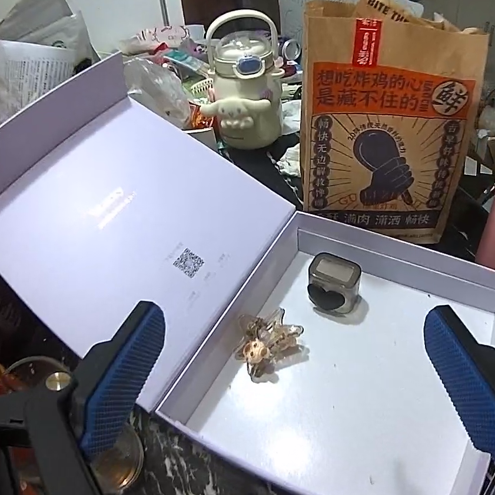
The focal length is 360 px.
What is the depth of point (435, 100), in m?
0.269
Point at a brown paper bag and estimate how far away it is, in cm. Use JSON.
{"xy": [390, 126], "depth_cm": 29.2}
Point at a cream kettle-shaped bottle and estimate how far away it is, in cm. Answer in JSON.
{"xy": [243, 91], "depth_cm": 44.3}
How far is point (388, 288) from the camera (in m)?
0.335
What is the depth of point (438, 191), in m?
0.328
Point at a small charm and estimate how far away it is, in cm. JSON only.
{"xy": [269, 341], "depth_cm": 27.4}
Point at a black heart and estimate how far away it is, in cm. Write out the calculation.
Position in the image: (334, 283)
Edges: (308, 283), (358, 286)
Apparent size = √((358 − 308)² + (286 − 283)²) = 50 px
Real size ≈ 4.3 cm
Depth = focal length × real size / apparent size = 360 × 4.3 / 50 = 31.0 cm
